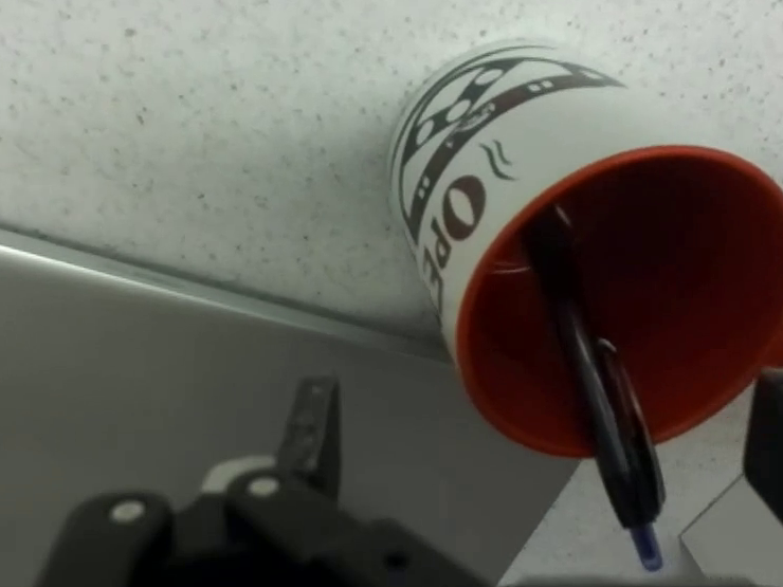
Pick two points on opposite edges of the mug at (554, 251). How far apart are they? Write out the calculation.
True size ≈ 7.4 cm
Opposite edges: (433, 301), (758, 168)
Apparent size = sqrt((758 - 433)^2 + (301 - 168)^2) = 351 px
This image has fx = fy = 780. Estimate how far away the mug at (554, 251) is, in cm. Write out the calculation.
Distance = focal length * true size / apparent size = 780 * 7.4 / 351 = 16.4 cm
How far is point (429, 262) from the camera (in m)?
0.192
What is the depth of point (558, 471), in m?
0.306
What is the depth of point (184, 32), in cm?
21.9
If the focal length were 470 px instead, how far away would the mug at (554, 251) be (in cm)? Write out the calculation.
Distance = focal length * true size / apparent size = 470 * 7.4 / 351 = 9.9 cm
